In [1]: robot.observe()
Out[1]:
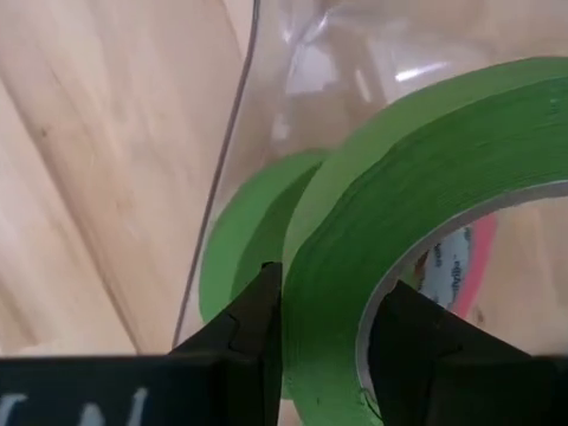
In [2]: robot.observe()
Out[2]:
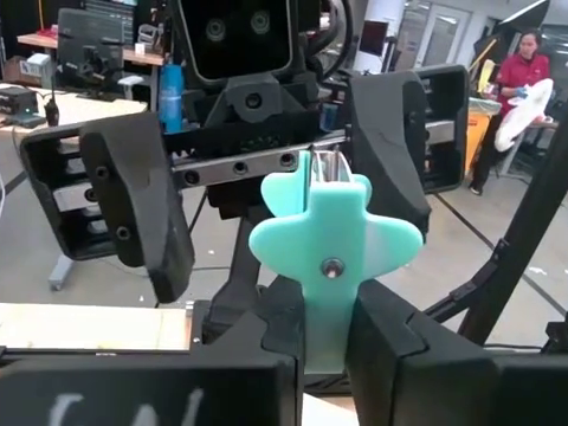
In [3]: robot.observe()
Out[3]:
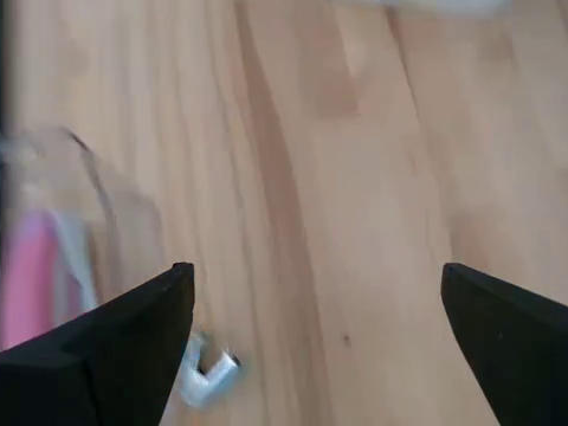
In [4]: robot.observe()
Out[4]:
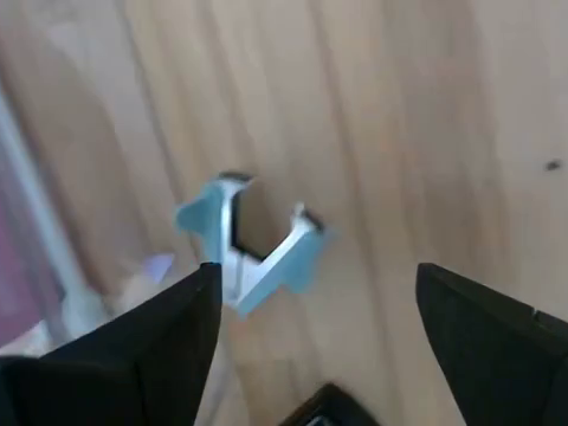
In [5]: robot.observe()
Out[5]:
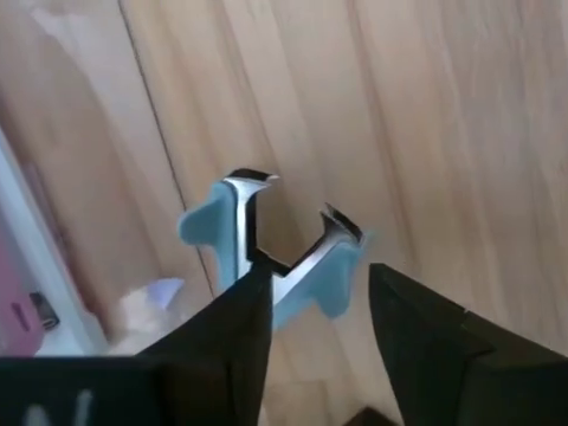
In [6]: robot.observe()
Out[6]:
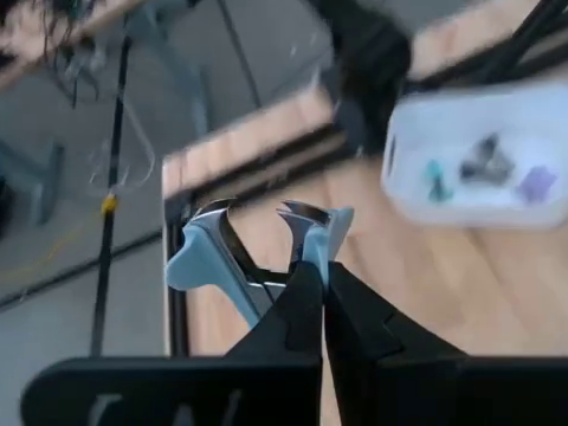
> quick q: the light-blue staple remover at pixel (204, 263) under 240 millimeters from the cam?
yes
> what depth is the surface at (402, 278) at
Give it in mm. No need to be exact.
Around 448 millimeters.
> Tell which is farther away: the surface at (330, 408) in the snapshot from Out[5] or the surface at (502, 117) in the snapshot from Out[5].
It's the surface at (330, 408) in the snapshot from Out[5].
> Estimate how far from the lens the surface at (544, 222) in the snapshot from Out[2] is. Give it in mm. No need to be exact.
The camera is 486 millimeters from the surface at (544, 222) in the snapshot from Out[2].
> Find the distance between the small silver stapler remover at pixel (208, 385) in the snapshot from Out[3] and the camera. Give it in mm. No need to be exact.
282 millimeters from the camera.
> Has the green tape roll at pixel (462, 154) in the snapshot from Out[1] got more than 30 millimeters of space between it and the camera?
yes
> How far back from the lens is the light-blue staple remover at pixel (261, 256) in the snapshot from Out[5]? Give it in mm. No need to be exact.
Looks like 118 millimeters.
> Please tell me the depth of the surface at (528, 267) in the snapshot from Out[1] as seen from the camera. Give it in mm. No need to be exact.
Estimated at 238 millimeters.
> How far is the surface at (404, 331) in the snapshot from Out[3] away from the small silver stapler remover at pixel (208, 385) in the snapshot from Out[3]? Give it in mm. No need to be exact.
Roughly 151 millimeters in a straight line.
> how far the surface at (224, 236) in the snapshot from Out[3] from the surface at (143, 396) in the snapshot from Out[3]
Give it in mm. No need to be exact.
Close to 250 millimeters.
